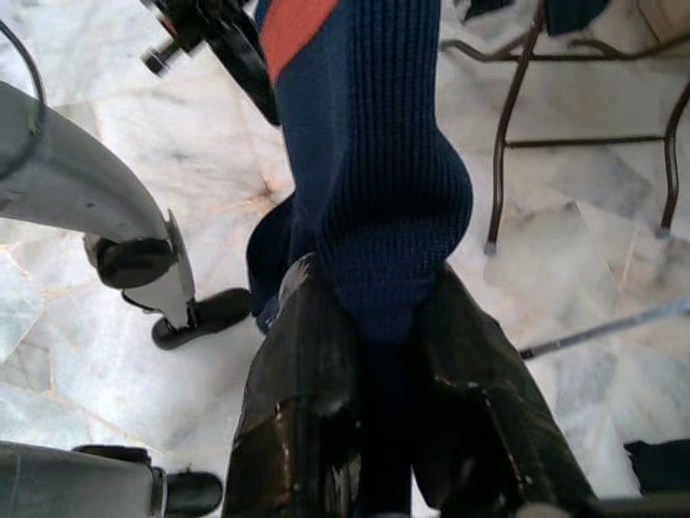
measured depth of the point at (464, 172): 0.066m
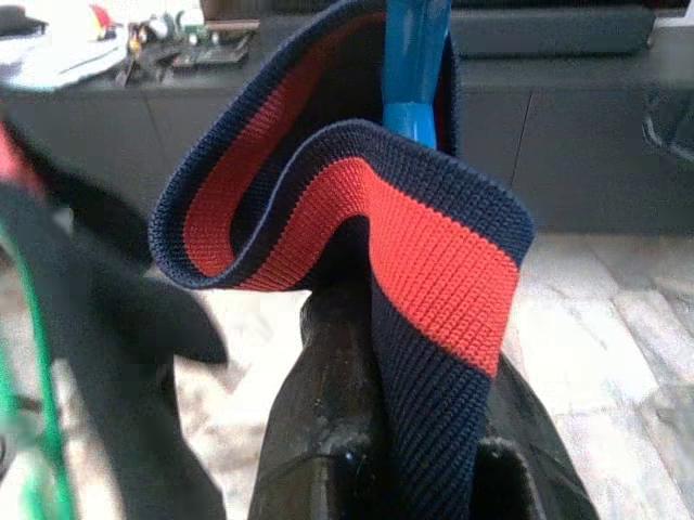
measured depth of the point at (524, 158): 0.896m
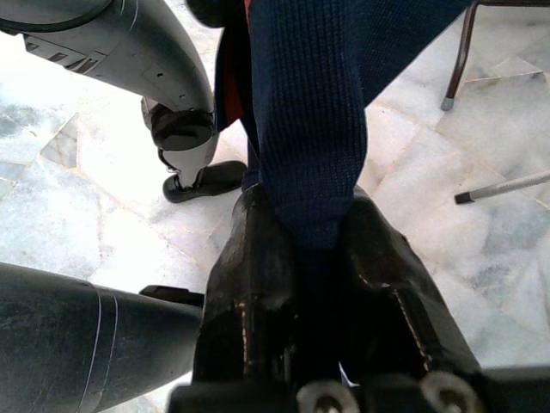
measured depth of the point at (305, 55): 0.061m
